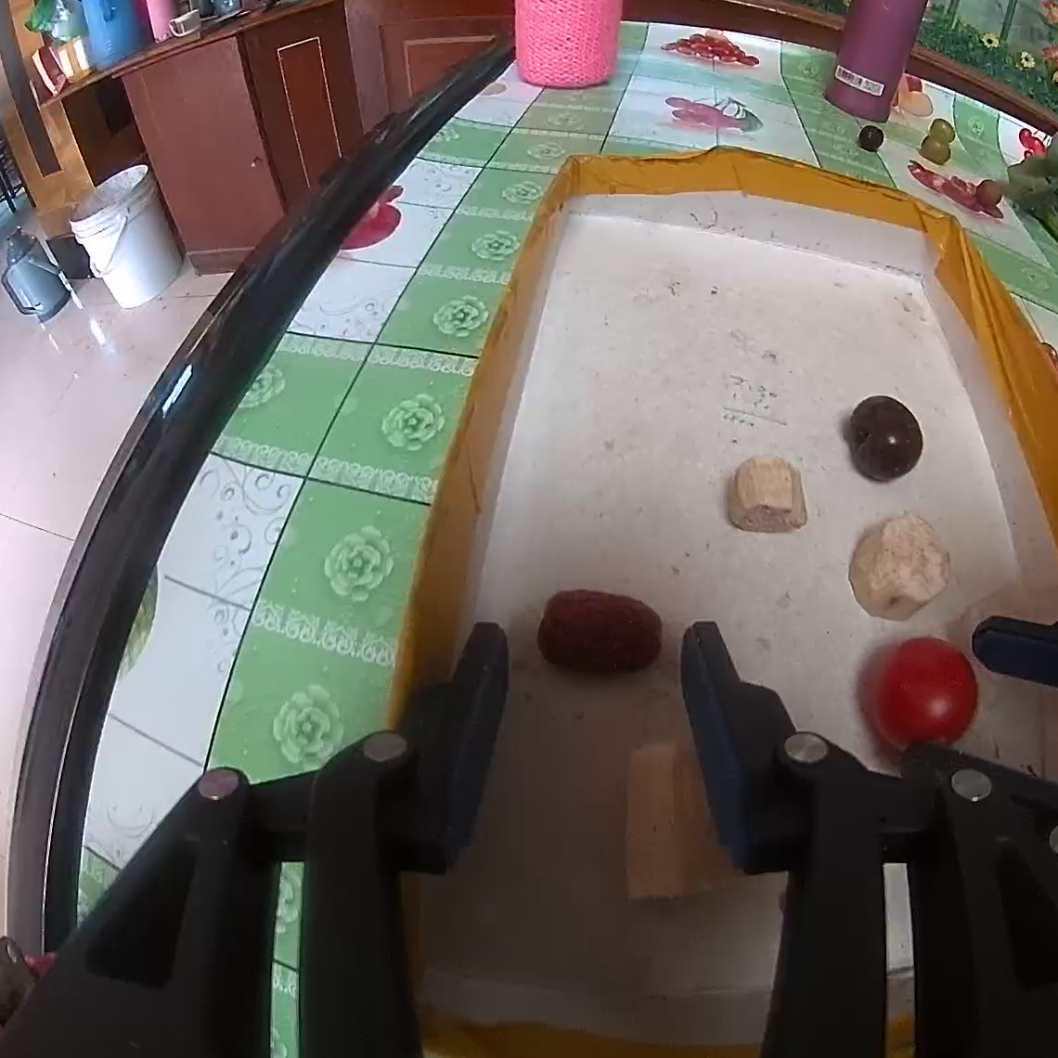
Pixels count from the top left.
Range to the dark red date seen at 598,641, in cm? 12.8
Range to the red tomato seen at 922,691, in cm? 11.9
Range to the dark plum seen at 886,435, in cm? 16.3
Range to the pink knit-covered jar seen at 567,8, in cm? 28.0
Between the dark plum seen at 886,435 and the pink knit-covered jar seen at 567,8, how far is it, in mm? 345
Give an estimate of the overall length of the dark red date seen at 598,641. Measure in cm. 2.9
